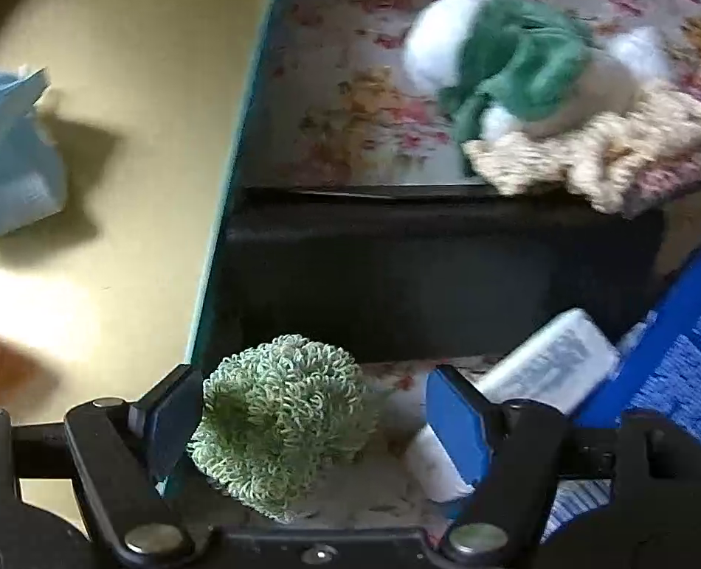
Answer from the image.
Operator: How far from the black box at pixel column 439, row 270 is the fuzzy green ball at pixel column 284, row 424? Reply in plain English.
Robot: ~79 mm
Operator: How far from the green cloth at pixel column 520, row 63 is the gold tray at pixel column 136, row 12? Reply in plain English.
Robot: The distance is about 197 mm.
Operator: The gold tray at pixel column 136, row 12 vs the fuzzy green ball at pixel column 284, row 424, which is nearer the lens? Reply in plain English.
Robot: The nearer one is the fuzzy green ball.
